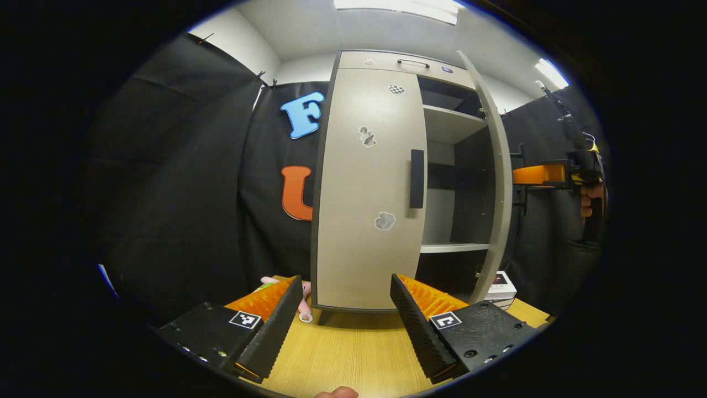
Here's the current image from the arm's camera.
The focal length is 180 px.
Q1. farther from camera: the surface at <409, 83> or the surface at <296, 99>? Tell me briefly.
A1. The surface at <296, 99> is the farther one.

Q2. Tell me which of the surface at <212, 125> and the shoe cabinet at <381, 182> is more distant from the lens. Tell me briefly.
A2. Probably the surface at <212, 125>.

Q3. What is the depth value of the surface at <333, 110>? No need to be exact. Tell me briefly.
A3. Roughly 0.37 meters.

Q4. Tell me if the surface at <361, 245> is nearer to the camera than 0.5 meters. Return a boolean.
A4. true

